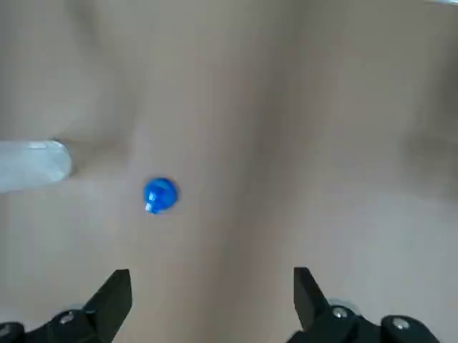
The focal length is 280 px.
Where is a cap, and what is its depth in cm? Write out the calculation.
Pixel: (160, 195)
Endpoints: (158, 177), (163, 211)
Size in pixels = √((163 - 158)² + (211 - 177)²) = 34 px
Actual size ≈ 6.8 cm
Depth = focal length · actual size / size in pixels = 280 · 6.8 / 34 = 56.0 cm
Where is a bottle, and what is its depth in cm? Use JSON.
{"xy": [36, 165], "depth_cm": 48.4}
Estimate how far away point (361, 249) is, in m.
0.501
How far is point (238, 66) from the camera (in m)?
0.500
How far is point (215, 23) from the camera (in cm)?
49.7
